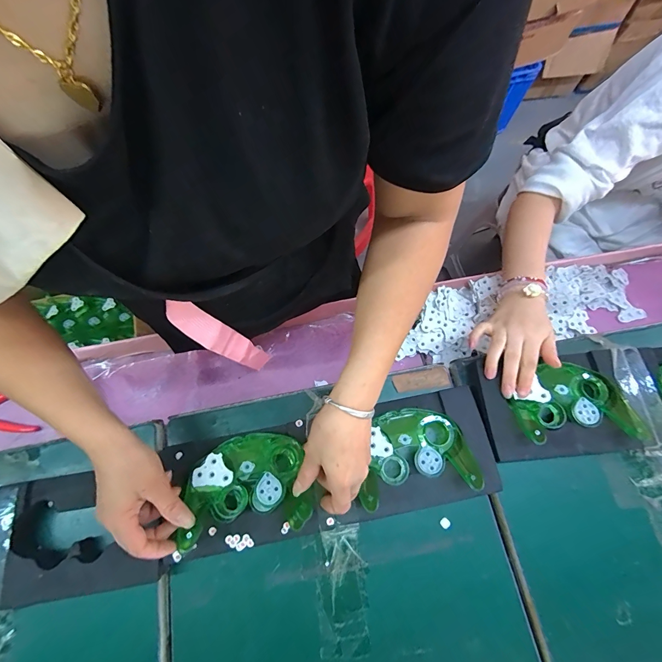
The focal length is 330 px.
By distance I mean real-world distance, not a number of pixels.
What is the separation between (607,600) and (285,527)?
371mm

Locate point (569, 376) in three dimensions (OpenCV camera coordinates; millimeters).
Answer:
(318, 60, 438)

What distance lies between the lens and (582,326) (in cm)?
56.1

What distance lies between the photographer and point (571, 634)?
1.183 feet

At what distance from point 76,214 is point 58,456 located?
0.414 m

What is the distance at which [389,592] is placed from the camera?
380 mm

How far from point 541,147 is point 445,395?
2.169ft

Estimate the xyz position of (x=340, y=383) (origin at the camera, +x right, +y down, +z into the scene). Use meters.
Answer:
(0.009, 0.050, 0.312)

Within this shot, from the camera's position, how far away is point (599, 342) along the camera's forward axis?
0.461 meters

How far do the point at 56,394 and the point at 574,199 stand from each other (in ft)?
2.368

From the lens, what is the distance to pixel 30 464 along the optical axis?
0.425 metres

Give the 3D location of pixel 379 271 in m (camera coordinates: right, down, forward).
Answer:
(0.046, -0.056, 0.311)

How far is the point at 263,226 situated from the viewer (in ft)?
0.671

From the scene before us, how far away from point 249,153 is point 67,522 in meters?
0.489

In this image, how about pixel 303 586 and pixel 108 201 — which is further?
pixel 303 586

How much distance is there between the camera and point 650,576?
1.220 ft

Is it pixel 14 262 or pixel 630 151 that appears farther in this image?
pixel 630 151

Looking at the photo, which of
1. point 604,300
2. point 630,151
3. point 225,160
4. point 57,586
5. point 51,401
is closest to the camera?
point 225,160

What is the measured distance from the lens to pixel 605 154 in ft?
1.582

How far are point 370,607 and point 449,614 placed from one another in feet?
0.295

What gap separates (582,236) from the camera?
0.694 meters

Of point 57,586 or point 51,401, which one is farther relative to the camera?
point 57,586

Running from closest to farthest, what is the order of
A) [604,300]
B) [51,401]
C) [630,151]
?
[51,401] < [630,151] < [604,300]
